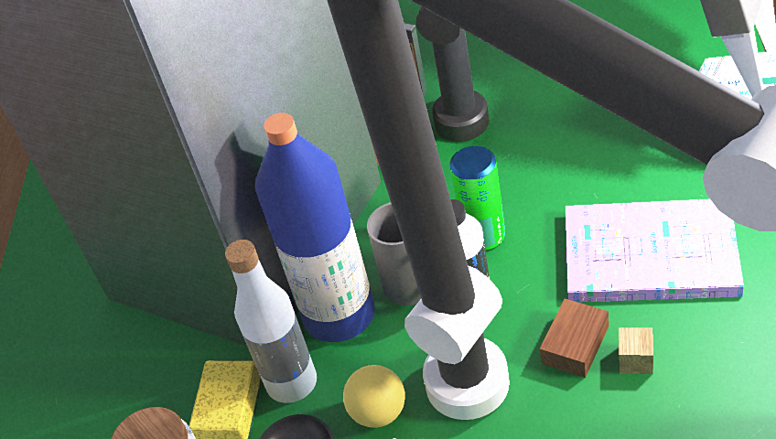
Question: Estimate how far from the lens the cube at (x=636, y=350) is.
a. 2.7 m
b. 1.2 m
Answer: b

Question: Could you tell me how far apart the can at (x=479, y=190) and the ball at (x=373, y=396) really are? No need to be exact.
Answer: 0.3 m

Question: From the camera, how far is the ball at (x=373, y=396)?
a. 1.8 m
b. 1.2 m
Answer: b

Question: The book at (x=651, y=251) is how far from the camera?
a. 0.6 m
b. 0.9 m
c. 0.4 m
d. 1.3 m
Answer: d

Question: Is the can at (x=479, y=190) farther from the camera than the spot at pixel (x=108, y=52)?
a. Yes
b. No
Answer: a

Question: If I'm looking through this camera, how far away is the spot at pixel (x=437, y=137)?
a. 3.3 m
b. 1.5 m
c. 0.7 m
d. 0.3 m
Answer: b

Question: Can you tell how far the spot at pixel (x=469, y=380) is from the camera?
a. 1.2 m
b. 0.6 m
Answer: a

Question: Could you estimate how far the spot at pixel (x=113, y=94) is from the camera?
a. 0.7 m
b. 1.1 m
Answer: b

